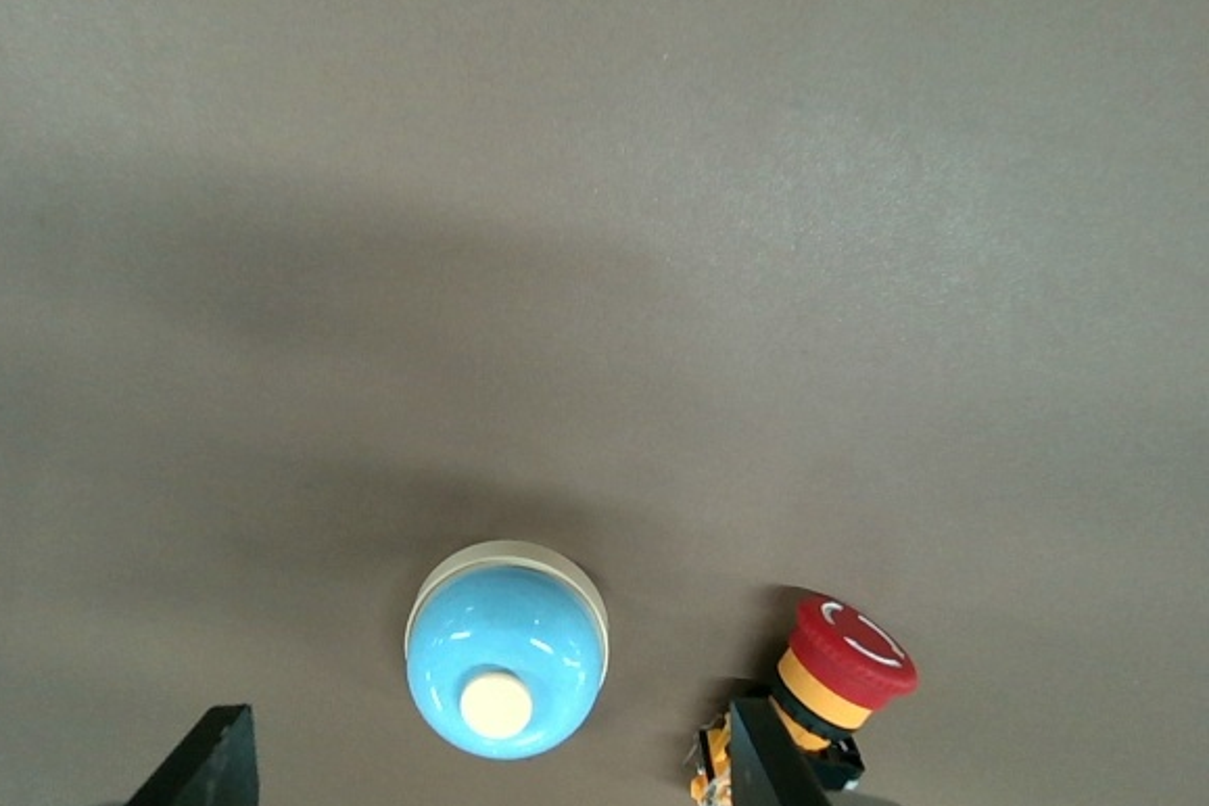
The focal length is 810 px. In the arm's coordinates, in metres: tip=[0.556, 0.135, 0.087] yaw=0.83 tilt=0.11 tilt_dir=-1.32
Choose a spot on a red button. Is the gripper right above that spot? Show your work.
Red button: pixel (855, 658)
Going straight down, the gripper lands at: (521, 577)
Gap right in the image ≈ 0.093 m
Gap up in the image ≈ -0.019 m
Image right, in the arm's axes = (cos(yaw), sin(yaw)) = (cos(0.83), sin(0.83)) = (0.675, 0.738)
Image up, in the arm's axes = (-sin(yaw), cos(yaw)) = (-0.738, 0.675)
Move = gap right · image right + gap up · image up = 0.093 · (0.675, 0.738) + (-0.019) · (-0.738, 0.675) = (0.077, 0.056) m
Goal = tip + move = (0.556, 0.135) + (0.077, 0.056) = (0.633, 0.191) m
Length of the move = √(0.077² + 0.056²) = 0.095 m
Lined up (within 0.02 m)? 0.095 ≥ 0.02, so no
